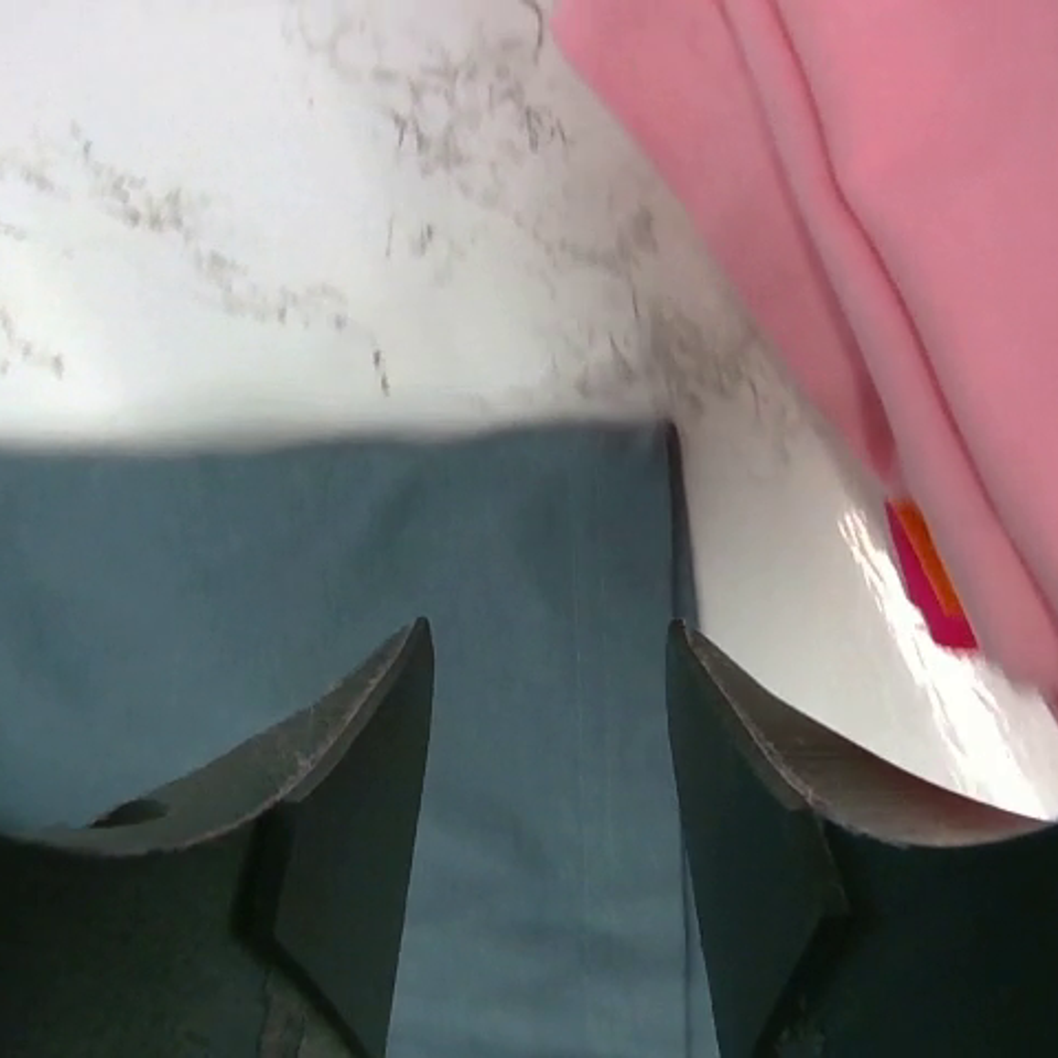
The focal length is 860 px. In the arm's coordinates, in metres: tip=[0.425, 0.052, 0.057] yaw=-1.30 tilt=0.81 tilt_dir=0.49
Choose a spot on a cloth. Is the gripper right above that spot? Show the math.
Cloth: pixel (986, 214)
Going straight down, the gripper lands at: (592, 610)
Offset right in the picture ~ 0.064 m
Offset up in the picture ~ 0.064 m
Picture right, in the arm's axes = (cos(yaw), sin(yaw)) = (cos(-1.30), sin(-1.30)) = (0.267, -0.964)
Picture up, in the arm's axes = (-sin(yaw), cos(yaw)) = (0.964, 0.267)
Move = offset right * picture right + offset up * picture up = 0.064 * (0.267, -0.964) + 0.064 * (0.964, 0.267) = (0.079, -0.045) m
Goal = tip + move = (0.425, 0.052) + (0.079, -0.045) = (0.504, 0.007) m
Length of the move = sqrt(0.079**2 + (-0.045)**2) = 0.091 m
Lined up (within 0.02 m)? 0.091 >= 0.02, so no
